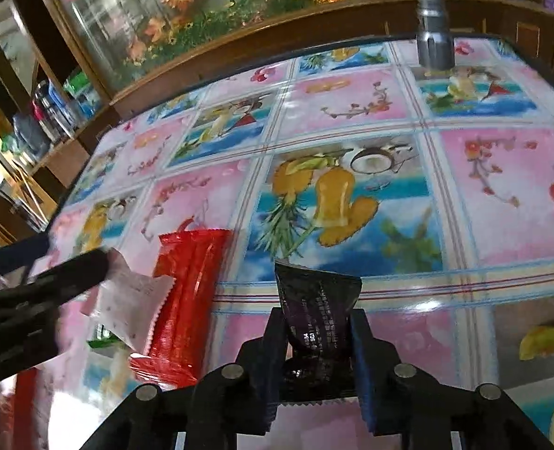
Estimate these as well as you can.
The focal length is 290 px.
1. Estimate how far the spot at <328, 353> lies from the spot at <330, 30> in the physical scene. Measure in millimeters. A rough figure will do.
About 1115 mm
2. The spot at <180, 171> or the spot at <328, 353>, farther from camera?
The spot at <180, 171>
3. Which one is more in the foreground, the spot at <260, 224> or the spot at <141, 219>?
The spot at <260, 224>
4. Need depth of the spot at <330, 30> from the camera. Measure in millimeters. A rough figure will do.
About 886 mm
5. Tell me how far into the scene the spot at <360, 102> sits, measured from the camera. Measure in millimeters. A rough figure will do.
About 262 mm
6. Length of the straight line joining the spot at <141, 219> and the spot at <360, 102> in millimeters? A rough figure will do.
About 250 mm
